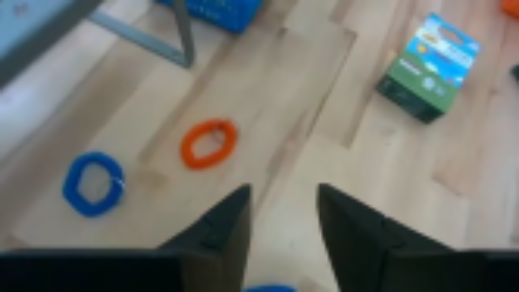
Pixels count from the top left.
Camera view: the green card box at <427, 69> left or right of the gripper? right
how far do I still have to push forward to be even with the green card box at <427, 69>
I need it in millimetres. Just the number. 202
